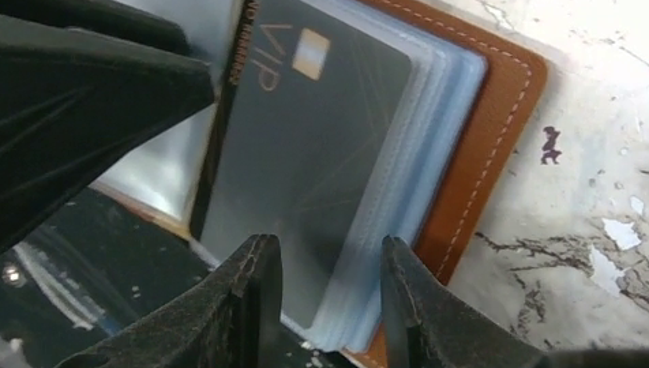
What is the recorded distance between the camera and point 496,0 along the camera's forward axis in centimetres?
13.7

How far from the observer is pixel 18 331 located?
28.5cm

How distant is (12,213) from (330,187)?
0.080 metres

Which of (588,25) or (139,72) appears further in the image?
(139,72)

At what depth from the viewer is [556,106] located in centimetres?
13.6

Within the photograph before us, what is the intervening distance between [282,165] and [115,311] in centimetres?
12.3

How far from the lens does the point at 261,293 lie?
114 millimetres

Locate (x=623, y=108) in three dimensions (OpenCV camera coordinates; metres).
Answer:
(0.067, -0.017, 0.129)

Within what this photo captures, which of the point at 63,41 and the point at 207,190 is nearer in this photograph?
the point at 63,41

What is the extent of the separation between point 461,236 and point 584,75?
51 millimetres

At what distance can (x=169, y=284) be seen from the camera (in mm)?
226

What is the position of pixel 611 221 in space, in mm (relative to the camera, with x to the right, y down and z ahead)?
(68, 9, 136)

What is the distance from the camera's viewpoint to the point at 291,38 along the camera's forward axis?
0.512ft

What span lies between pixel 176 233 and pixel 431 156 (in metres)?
0.106

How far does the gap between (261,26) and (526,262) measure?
94 millimetres

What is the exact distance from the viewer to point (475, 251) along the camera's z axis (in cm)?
15.7

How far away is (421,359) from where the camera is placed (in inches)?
2.89

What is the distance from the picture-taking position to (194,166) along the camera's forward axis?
0.191 m

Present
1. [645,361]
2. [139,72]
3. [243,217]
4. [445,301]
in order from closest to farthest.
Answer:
[645,361], [445,301], [139,72], [243,217]

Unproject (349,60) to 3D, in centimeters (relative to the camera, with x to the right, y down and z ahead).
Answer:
(0.6, -3.1, 14.7)

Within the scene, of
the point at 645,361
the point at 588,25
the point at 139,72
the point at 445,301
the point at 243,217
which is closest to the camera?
the point at 645,361

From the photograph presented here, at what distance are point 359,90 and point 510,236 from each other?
5.4 centimetres
